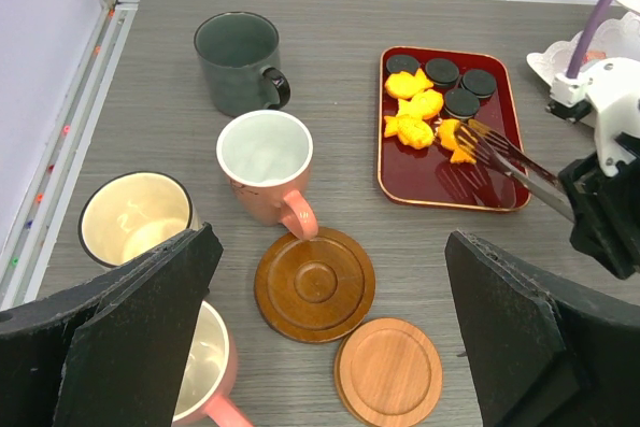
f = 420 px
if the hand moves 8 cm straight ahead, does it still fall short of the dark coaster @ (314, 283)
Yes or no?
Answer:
Yes.
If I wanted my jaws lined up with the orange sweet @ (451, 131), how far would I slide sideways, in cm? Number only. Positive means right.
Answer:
+13.4
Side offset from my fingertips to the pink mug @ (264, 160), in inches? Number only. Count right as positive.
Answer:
-2.8
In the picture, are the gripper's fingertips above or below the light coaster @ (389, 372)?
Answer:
Above.
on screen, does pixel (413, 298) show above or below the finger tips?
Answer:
Below.
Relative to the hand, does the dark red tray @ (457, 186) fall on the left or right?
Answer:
right
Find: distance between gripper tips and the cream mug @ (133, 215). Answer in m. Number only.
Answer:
0.294
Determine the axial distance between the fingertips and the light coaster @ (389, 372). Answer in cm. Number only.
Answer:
2.7
